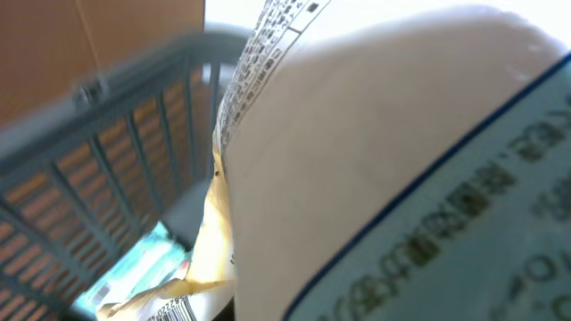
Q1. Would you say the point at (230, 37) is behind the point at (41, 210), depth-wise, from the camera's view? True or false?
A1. true

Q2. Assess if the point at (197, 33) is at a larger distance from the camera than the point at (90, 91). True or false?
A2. true

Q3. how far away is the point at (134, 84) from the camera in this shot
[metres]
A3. 0.246 meters

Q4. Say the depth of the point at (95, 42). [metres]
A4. 0.383 meters

